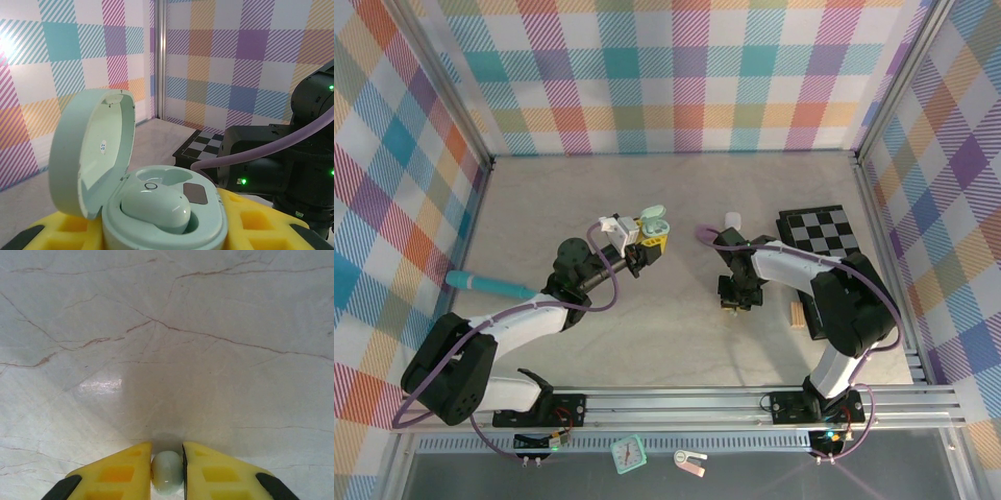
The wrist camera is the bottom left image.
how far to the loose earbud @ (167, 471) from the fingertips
1.0 centimeters.

